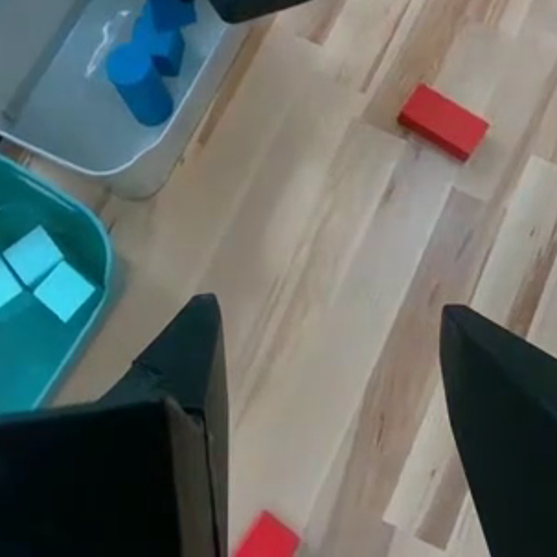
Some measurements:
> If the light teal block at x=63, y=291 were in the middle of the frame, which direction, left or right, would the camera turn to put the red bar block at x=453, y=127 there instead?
right
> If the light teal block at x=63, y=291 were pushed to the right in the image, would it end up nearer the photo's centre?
yes
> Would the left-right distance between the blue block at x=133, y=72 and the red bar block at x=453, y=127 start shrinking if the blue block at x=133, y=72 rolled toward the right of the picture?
yes
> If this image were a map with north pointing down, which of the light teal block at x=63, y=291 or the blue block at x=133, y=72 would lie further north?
the light teal block
